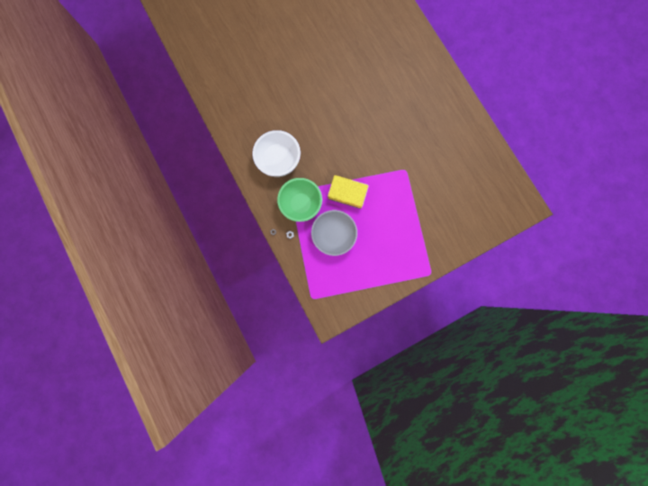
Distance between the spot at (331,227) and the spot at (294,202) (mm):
113 mm
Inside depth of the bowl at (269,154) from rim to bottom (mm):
36 mm
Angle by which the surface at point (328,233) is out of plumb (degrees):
90 degrees
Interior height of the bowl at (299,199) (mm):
38 mm
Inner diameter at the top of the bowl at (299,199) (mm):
100 mm
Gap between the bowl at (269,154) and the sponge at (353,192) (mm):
96 mm
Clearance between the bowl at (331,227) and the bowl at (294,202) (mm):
7 mm
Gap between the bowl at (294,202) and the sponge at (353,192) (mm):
18 mm
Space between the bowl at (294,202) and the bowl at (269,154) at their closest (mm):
20 mm
